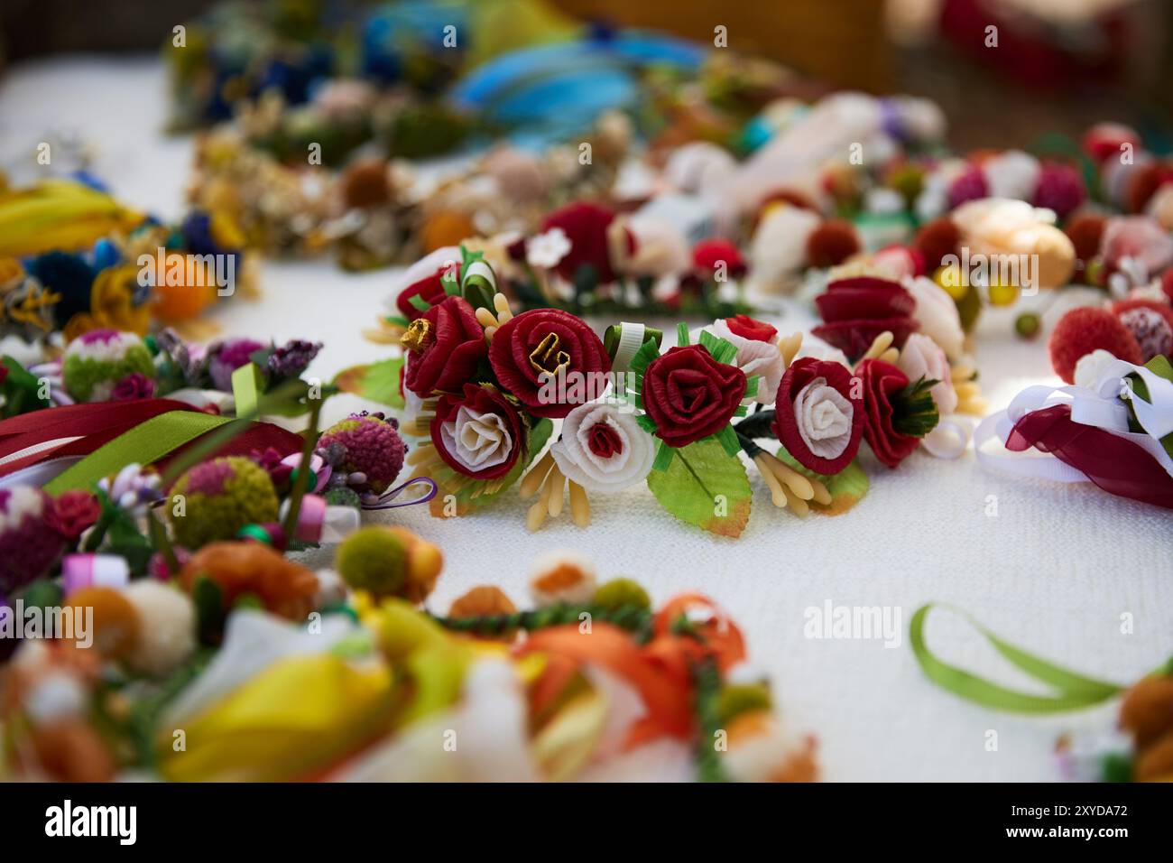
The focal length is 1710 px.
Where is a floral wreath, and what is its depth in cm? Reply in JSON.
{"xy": [655, 404], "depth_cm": 47.5}
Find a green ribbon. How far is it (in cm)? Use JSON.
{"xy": [1020, 659], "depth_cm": 42.5}
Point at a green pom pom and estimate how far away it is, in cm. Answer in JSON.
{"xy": [221, 500], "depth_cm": 44.0}
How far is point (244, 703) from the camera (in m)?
0.38
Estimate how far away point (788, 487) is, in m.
0.50
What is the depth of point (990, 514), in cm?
50.1
